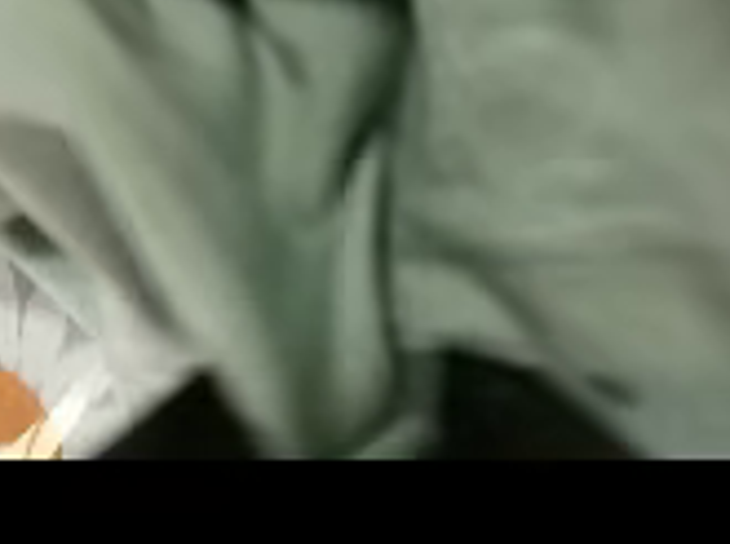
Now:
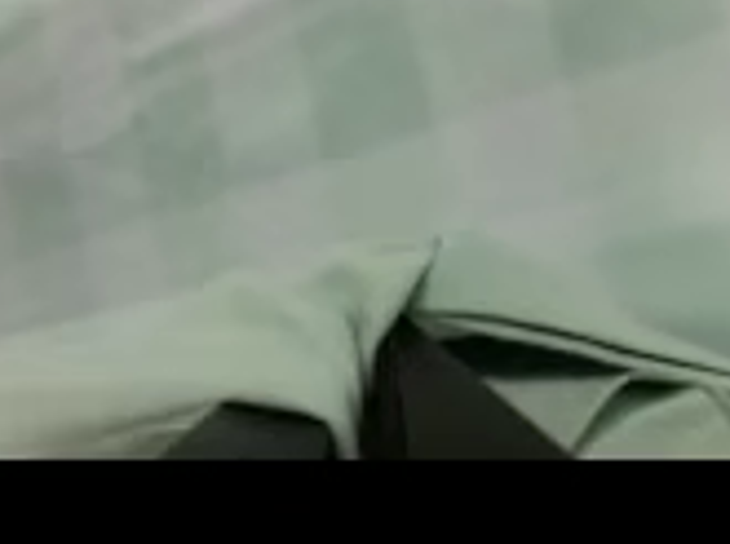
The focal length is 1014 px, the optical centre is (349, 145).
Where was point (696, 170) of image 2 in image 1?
out of view
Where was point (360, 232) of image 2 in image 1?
out of view
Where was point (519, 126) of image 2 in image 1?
out of view
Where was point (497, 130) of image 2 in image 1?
out of view
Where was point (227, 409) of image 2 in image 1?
on the gripper
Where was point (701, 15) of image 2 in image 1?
out of view
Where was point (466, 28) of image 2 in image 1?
out of view
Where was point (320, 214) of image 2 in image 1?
out of view
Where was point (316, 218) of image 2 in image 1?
out of view
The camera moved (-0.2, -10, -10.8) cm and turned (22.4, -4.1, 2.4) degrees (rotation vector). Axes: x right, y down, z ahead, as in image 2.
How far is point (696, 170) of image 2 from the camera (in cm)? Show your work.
Match in image 1: out of view, so can't triangulate
Depth ~ 22.3 cm
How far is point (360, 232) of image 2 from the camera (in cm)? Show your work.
Match in image 1: out of view, so can't triangulate
Depth ~ 28.2 cm
